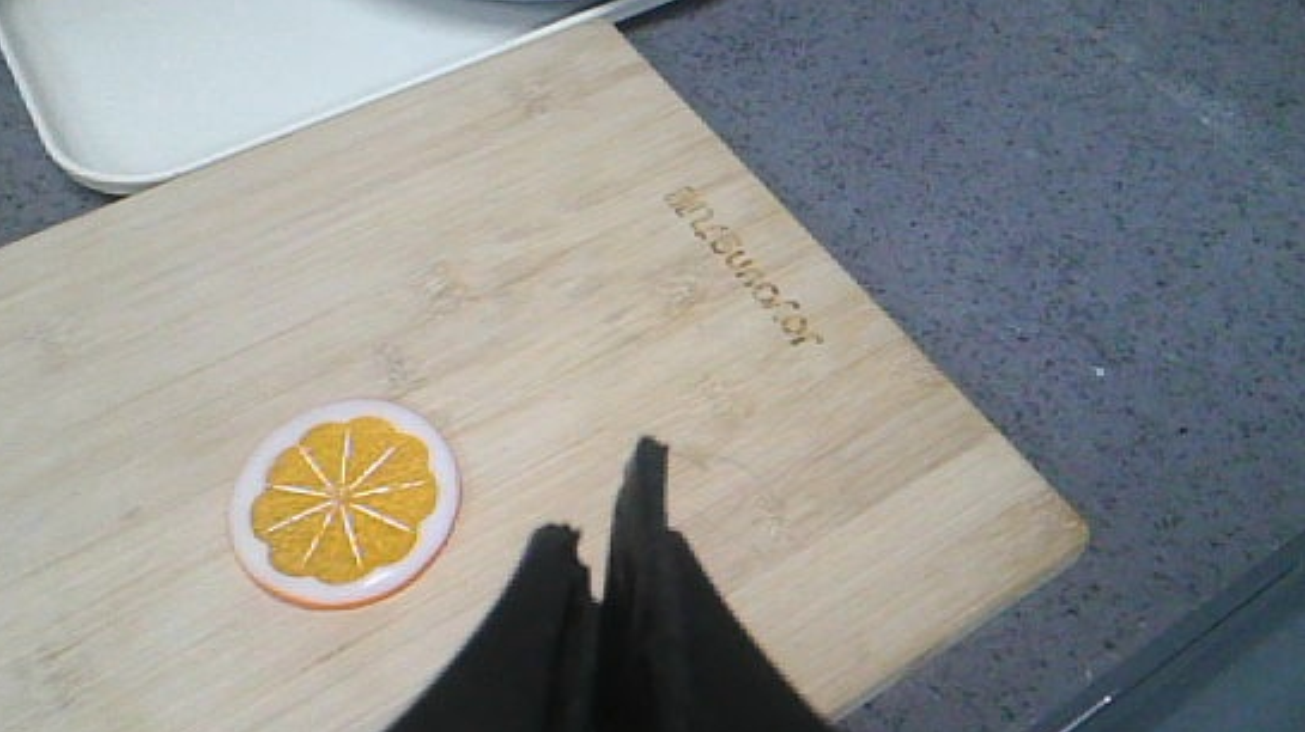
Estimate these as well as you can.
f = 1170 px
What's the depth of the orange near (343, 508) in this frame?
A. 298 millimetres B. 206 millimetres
A. 298 millimetres
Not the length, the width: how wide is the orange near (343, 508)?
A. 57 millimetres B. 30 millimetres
A. 57 millimetres
